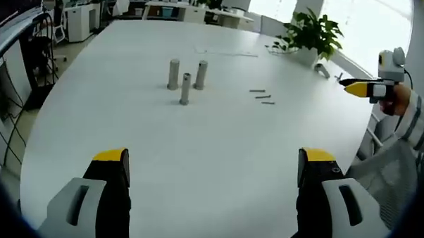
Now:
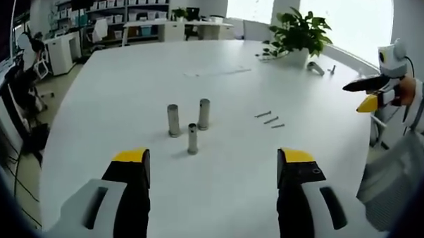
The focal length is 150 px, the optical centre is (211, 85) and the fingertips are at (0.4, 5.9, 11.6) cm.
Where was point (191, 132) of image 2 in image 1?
[185, 81]
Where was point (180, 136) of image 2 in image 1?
[176, 89]
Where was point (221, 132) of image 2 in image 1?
[213, 96]
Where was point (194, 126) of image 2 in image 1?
[189, 76]
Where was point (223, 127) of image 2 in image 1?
[217, 92]
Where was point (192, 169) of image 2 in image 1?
[181, 117]
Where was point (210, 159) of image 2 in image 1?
[197, 112]
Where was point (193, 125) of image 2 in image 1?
[187, 75]
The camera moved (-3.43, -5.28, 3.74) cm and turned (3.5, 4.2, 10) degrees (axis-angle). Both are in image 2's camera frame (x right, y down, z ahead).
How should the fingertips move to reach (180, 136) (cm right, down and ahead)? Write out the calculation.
Match in image 1: (176, 89)
Lens distortion: small
Corrected for the turn = (176, 89) rotated by (-3.5, -4.2, -10) degrees = (166, 105)
Parallax in y = 105 − 136 = -31 px
Pixels from centre = 105 − 85 = 20 px
Depth = (focal length × move down − pixels from centre × move ahead) ÷ parallax = (150 × (-5.28) − 20 × 3.74) ÷ (-31) = (-792 − 74.8) ÷ (-31) = -866.8 ÷ (-31) = 28.0 cm
Right of the camera ≈ -6.0 cm
Down from the camera ≈ 10.0 cm
From the fingertips = (right, down, depth) − fingertips = (-6.0, 10.0, 28.0) − (0.4, 5.9, 11.6) = (-6.4, 4.1, 16.4) cm
Between the fingers? no
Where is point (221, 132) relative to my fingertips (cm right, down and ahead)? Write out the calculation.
Match in image 1: (213, 96)
Lens distortion: too large to triangulate
Depth ≈ 29.4 cm
Right of the camera ≈ 2.1 cm
Down from the camera ≈ 9.6 cm
From the fingertips = (right, down, depth) − fingertips = (2.1, 9.6, 29.4) − (0.4, 5.9, 11.6) = (1.7, 3.7, 17.8) cm
Between the fingers? no
